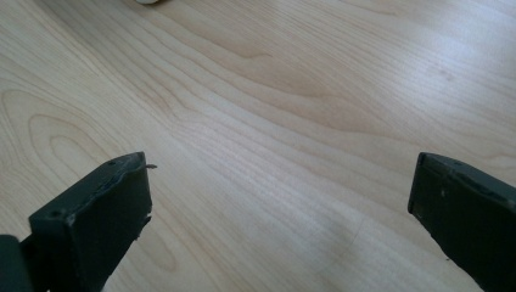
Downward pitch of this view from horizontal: 64°
